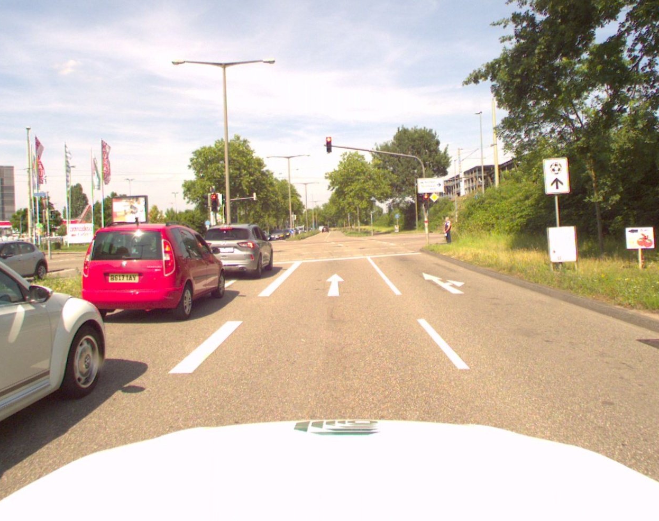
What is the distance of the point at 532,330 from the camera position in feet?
23.8

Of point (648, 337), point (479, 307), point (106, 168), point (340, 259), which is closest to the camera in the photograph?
point (648, 337)

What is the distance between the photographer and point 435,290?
472 inches

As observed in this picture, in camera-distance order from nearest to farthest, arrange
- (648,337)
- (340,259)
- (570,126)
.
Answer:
1. (648,337)
2. (570,126)
3. (340,259)

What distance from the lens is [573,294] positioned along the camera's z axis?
32.1 feet

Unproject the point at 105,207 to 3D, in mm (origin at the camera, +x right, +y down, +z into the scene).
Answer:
(-29721, -7040, 67653)

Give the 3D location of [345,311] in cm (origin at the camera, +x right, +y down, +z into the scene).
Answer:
(27, 88, 924)

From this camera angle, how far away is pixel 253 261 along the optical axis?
14882mm

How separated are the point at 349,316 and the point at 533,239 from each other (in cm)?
1669

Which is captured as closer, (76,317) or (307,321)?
(76,317)

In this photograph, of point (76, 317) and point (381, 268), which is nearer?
point (76, 317)

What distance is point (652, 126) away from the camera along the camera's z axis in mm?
11986

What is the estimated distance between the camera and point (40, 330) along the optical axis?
13.6 feet

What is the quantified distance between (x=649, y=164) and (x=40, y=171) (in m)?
55.6

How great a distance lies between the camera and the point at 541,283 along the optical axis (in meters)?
11.6

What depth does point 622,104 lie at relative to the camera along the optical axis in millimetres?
13023

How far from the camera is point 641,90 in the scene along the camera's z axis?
12.1 metres

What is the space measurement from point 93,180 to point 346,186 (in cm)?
3587

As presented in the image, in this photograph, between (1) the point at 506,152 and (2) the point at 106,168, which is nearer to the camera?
(1) the point at 506,152

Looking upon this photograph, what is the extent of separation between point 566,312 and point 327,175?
71.2m

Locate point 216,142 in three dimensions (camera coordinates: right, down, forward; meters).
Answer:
(-14.69, -15.14, 65.24)

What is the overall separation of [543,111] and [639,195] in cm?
824

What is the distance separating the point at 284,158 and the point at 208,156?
9.94 m
